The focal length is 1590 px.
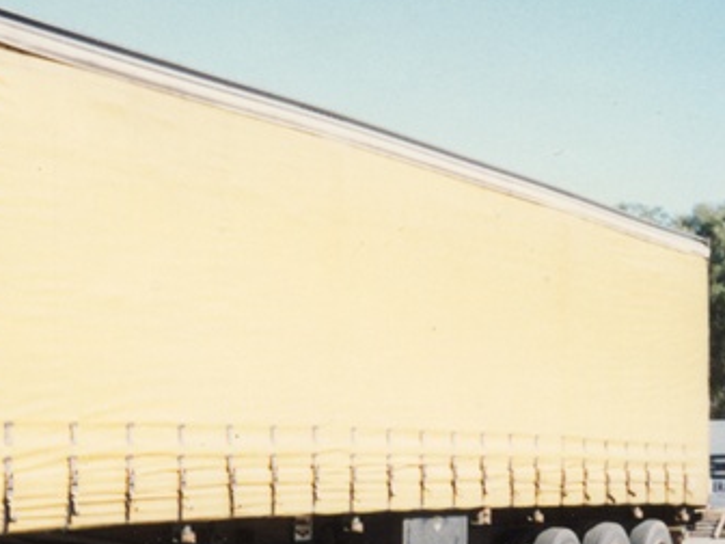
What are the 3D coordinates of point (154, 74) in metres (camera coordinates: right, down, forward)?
(-1.42, -1.35, 10.81)

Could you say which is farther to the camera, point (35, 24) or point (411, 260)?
point (411, 260)

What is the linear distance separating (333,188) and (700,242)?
9.14m

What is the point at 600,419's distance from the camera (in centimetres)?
1709

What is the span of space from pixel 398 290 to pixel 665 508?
7.51 metres

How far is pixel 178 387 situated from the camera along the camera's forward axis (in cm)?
1073

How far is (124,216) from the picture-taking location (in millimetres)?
10446

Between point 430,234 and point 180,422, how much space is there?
4067 mm

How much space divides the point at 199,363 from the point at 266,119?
2080mm

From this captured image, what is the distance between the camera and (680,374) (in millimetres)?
19652

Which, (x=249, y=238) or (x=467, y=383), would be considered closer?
(x=249, y=238)

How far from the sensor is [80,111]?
1011cm

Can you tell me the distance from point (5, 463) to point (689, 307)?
41.6 ft

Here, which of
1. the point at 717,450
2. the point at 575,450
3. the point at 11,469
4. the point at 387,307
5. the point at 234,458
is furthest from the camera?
the point at 717,450

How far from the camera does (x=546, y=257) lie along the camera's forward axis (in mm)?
16285

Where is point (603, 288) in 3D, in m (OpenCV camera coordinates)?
(2.60, 0.18, 17.60)

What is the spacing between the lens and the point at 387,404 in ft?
42.8

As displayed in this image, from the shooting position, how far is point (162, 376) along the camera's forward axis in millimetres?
10619

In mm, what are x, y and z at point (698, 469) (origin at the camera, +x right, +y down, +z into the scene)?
(4108, 2436, 19926)

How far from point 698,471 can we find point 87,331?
11714 millimetres

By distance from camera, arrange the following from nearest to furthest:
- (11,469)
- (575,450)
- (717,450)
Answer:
1. (11,469)
2. (575,450)
3. (717,450)

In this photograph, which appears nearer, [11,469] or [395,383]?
[11,469]

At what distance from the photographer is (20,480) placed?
9.27m
